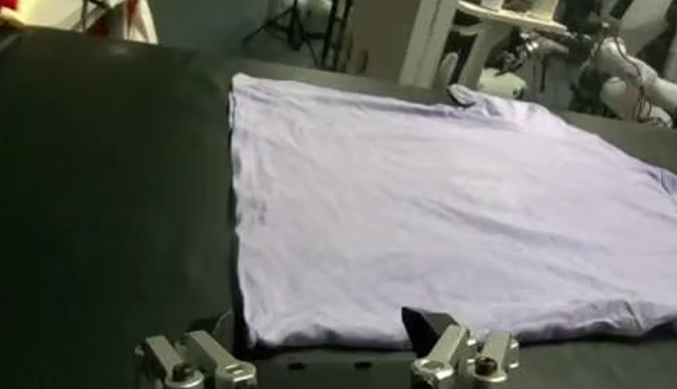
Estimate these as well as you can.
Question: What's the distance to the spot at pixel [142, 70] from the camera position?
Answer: 53.3 centimetres from the camera.

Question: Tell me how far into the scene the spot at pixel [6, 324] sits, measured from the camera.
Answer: Maybe 22.8 centimetres.

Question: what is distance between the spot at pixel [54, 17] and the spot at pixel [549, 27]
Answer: Close to 137.1 centimetres.

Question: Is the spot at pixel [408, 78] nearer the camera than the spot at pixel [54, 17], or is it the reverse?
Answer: The spot at pixel [54, 17] is closer to the camera.

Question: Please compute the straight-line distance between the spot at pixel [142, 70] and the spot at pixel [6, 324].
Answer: roughly 37.9 centimetres

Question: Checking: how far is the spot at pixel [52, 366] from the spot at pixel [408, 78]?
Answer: Around 135.2 centimetres.

